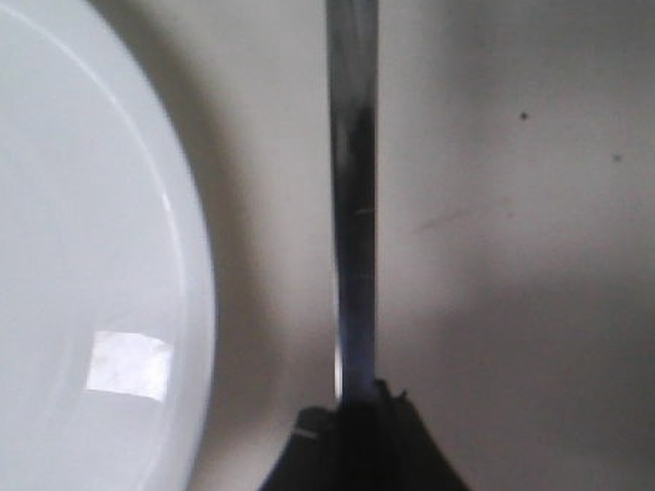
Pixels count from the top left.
Give me the depth of the surface at column 555, row 226. In centimetres, please. Answer: 15.9cm
i need the depth for the surface at column 511, row 440
In centimetres, please. Answer: 16.1cm
What's the depth of the surface at column 496, row 65 in this frame in centimetres? Answer: 16.1cm
What's the distance between the surface at column 534, row 285 and the surface at column 539, row 419 in centimetres? Answer: 3.0cm
What's the straight distance from the surface at column 432, row 131 over to the surface at column 602, row 329 in centimetres? Answer: 5.7cm
how far is the surface at column 511, row 440 from the surface at column 496, row 65 in real life
In centimetres, please. Answer: 8.3cm
